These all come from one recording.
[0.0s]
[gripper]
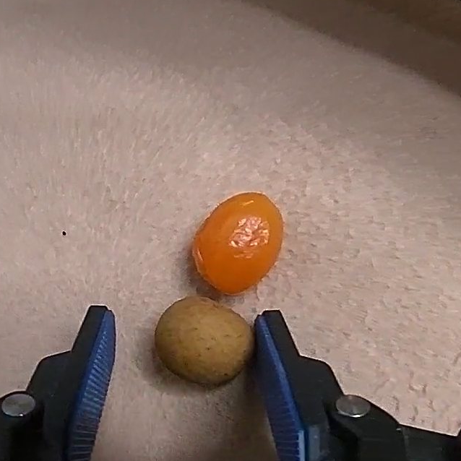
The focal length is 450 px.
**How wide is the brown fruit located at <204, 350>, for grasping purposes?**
1.0 inches

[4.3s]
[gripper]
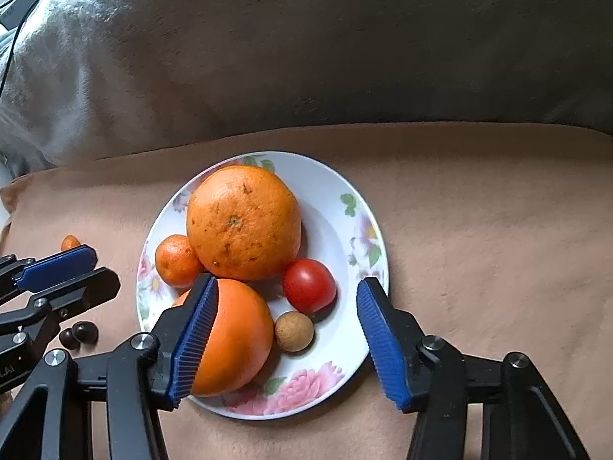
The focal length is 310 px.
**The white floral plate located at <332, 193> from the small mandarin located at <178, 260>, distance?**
4.3 inches

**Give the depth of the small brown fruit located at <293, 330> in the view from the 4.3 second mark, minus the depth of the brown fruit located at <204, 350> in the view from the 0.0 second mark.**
2.2 inches

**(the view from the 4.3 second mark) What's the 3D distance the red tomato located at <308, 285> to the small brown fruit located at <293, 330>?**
1.1 inches

